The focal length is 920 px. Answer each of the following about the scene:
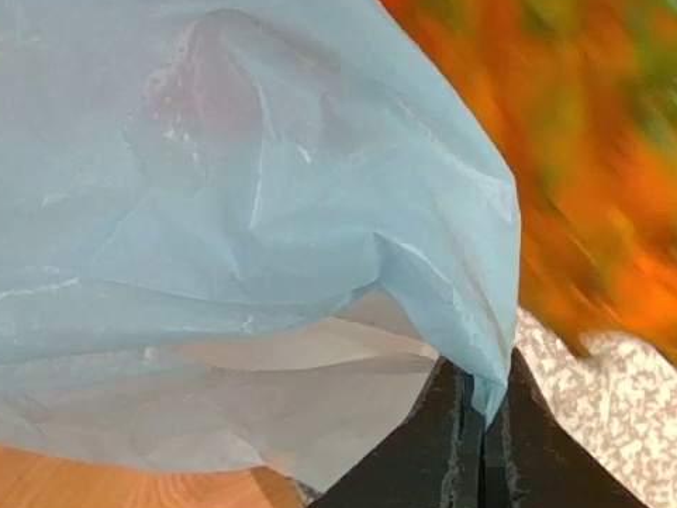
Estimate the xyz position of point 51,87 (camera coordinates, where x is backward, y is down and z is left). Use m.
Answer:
(-0.193, -0.033, 0.056)

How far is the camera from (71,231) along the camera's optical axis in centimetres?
18.3

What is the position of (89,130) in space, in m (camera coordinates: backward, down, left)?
(-0.187, -0.024, 0.047)

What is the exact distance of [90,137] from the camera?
0.187 metres

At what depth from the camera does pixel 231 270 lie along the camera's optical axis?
0.525ft

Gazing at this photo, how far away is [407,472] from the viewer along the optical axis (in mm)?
93

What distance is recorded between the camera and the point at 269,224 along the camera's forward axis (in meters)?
0.152

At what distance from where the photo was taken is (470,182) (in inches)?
4.99

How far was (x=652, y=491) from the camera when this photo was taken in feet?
1.285

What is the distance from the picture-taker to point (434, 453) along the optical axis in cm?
9.7

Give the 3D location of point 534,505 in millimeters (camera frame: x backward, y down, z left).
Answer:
(-81, 23, -18)

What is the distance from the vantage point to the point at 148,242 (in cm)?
17.3
